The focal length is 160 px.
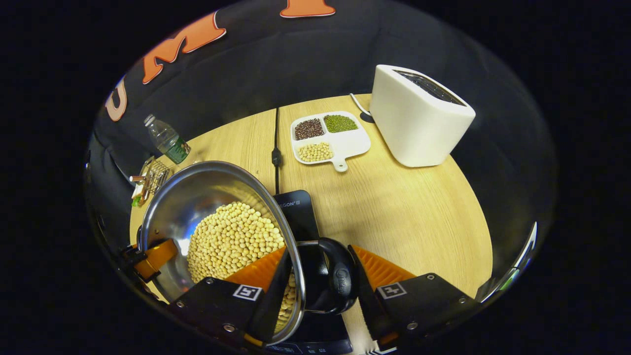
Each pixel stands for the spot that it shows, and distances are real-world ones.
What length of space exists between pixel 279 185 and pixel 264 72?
39.3cm

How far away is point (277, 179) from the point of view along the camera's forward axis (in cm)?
27.8

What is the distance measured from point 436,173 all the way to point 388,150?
110 millimetres

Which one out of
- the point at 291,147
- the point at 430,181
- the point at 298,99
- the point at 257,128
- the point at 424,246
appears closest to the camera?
the point at 424,246

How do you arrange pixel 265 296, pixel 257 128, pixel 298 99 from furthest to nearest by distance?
pixel 298 99, pixel 257 128, pixel 265 296

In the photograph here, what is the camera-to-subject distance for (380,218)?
0.218 meters

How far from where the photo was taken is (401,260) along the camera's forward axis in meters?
0.177

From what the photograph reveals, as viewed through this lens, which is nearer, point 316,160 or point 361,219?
point 361,219

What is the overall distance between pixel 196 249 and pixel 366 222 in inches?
10.49

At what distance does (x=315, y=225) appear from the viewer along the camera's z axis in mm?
184

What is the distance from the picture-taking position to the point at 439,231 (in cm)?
18.5

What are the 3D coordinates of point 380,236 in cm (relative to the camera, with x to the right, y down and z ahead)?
(9.2, 9.0, 20.3)

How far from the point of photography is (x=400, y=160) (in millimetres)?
246

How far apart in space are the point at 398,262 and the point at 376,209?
0.099 meters

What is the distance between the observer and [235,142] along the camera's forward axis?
0.374 metres

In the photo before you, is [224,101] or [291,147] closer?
[291,147]

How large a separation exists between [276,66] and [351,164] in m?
0.398

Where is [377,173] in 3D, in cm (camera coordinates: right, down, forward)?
(10.6, -1.6, 26.1)

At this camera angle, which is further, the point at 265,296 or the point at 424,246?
the point at 424,246

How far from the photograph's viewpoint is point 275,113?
422 mm

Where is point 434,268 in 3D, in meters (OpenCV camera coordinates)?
(0.181, 0.152, 0.154)

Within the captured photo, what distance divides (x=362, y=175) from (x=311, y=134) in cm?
14.6

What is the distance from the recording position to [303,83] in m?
0.410
